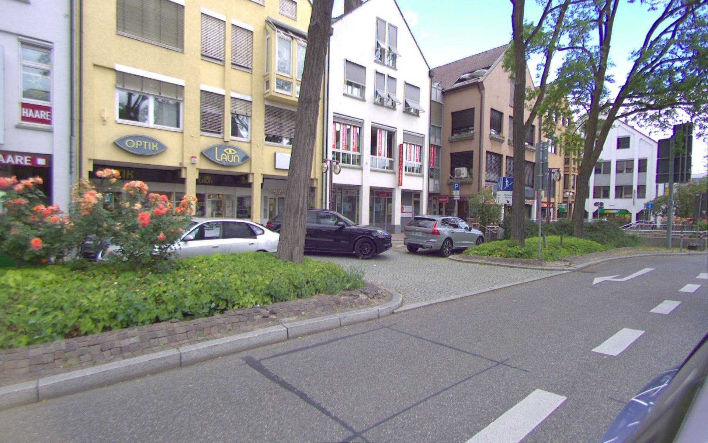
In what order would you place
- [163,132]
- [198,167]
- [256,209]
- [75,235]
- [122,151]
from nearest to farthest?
[75,235] < [122,151] < [163,132] < [198,167] < [256,209]

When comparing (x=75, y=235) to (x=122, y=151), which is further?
(x=122, y=151)

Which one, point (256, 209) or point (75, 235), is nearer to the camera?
point (75, 235)

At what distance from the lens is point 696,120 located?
16599 millimetres

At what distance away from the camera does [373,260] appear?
1271 cm

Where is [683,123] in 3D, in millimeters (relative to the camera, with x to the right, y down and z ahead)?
(17174, -4635, 18832)

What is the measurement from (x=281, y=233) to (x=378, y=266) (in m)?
4.83

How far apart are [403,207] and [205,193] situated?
15.9 m

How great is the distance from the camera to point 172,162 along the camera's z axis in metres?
16.0

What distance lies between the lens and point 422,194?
27.5 meters

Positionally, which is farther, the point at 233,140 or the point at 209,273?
the point at 233,140

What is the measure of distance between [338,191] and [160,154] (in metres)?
12.7

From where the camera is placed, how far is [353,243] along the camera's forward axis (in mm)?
13229

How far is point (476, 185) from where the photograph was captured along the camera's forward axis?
93.6 feet

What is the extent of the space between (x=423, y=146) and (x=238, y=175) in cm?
1408

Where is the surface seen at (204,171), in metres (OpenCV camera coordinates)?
(-7.28, -2.24, 18.41)

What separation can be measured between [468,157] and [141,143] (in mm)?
26318

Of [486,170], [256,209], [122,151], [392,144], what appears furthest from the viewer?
[486,170]

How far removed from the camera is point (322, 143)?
2105 centimetres

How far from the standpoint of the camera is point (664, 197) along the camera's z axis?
138 feet

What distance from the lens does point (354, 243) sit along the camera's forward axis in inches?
532

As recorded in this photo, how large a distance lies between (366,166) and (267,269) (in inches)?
715

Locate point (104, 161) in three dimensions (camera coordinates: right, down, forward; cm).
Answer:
(-1027, -223, 1537)
